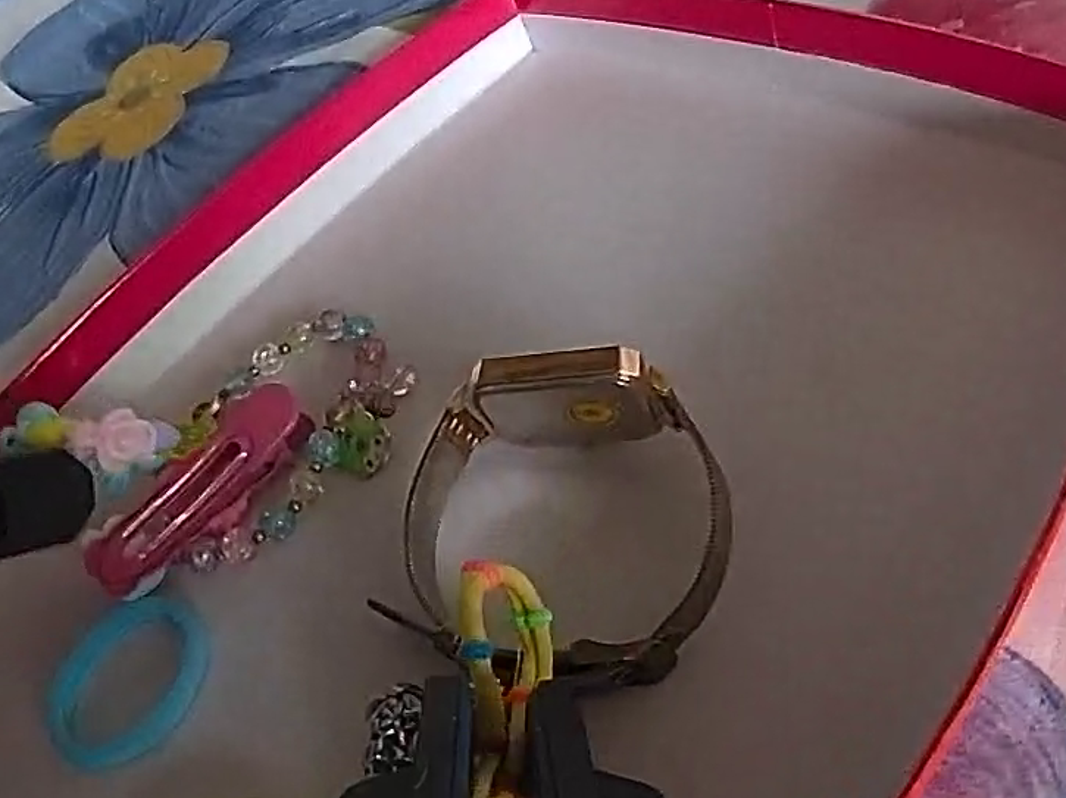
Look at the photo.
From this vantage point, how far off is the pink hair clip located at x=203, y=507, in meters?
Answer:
About 0.188 m from the camera.
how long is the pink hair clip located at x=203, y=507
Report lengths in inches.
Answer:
I'd say 2.3 in.
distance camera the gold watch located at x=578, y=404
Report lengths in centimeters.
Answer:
16.2 cm or so.
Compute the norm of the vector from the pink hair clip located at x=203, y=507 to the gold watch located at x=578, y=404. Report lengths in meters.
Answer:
Best guess: 0.083 m.
